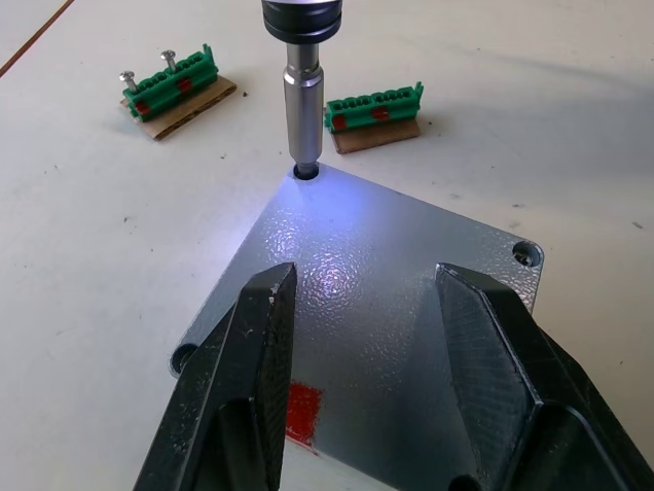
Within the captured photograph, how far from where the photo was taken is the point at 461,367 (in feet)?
0.27

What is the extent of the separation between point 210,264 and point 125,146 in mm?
77

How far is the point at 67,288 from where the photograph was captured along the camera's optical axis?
15.6 centimetres

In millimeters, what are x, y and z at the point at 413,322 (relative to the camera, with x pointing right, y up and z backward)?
(22, -19, -101)

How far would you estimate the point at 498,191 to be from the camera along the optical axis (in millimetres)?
189

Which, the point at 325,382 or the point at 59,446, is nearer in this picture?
the point at 325,382

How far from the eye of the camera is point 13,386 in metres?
0.14

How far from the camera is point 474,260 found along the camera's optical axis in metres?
0.11

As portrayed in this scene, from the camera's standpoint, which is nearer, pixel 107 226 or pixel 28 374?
pixel 28 374

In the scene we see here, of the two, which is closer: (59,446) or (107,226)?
(59,446)

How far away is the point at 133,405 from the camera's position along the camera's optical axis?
0.14 m

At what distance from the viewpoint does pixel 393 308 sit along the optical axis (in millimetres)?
103

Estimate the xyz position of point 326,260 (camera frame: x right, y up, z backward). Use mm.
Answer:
(0, -4, -110)

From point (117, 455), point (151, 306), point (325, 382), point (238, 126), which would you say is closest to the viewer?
point (325, 382)

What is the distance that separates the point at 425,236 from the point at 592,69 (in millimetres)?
203

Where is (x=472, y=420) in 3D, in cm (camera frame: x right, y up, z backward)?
(2.8, -3.3, -7.6)

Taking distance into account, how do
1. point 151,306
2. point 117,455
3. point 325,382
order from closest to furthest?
point 325,382, point 117,455, point 151,306

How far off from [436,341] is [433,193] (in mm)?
104

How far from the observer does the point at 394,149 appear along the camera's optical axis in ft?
0.65

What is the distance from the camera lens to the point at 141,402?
139mm

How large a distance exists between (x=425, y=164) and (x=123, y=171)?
5.54 inches

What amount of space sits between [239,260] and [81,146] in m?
0.13

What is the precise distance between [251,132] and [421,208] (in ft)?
0.37
